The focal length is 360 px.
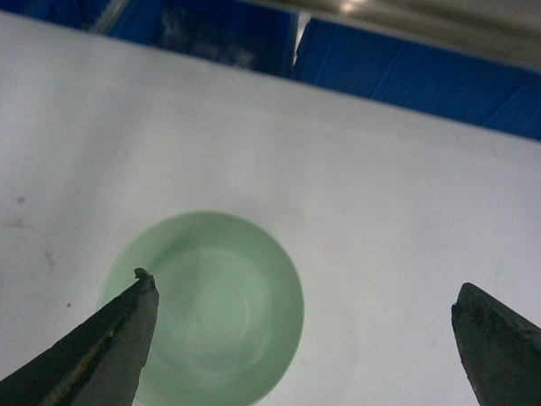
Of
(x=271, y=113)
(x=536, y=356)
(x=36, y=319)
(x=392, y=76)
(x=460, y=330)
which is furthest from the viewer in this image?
(x=392, y=76)

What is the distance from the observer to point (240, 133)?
331 millimetres

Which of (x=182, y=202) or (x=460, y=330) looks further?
(x=182, y=202)

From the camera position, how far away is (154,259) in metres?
0.252

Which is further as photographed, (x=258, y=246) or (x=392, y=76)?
(x=392, y=76)

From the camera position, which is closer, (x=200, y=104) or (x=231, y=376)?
(x=231, y=376)

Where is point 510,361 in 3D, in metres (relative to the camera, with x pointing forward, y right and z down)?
(0.078, 0.053, 0.035)

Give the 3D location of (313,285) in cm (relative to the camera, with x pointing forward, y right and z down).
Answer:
(27.5, 3.3, 6.4)

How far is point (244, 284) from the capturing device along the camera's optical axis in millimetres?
265

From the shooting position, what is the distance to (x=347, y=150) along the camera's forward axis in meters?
0.345

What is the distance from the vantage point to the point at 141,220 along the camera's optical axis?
0.276 m

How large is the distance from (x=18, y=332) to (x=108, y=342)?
0.679ft

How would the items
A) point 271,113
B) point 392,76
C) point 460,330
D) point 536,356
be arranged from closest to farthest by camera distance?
point 536,356 → point 460,330 → point 271,113 → point 392,76

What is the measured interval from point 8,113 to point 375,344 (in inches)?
13.88

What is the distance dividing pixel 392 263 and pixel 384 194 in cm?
6.7

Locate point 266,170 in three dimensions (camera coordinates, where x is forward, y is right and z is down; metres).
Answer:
(0.317, -0.003, -0.028)

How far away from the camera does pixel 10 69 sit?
327 mm

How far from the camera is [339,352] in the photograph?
255 mm

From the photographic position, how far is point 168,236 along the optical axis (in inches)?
9.90

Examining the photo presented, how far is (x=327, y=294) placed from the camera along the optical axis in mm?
274

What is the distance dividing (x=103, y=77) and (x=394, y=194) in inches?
11.53

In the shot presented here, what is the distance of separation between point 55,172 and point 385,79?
1.664ft

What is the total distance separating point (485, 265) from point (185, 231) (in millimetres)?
259
